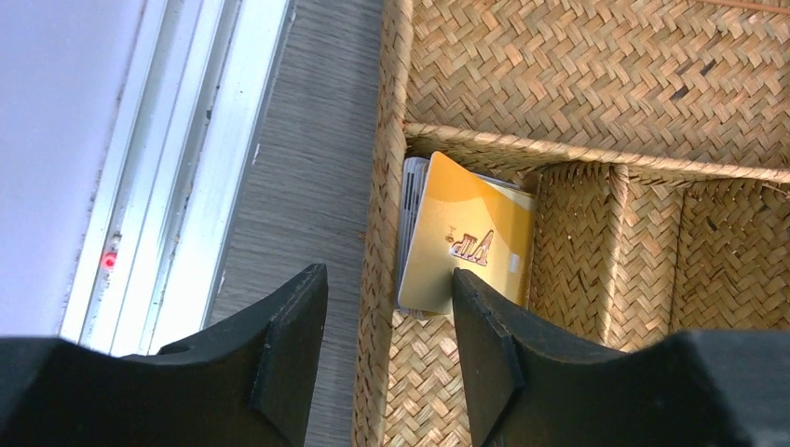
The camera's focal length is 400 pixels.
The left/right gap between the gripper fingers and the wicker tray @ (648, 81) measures 137 mm right.
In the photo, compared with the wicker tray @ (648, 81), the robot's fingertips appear lower.
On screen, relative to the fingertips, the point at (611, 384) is lower.
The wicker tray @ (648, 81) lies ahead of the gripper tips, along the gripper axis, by 110 mm.
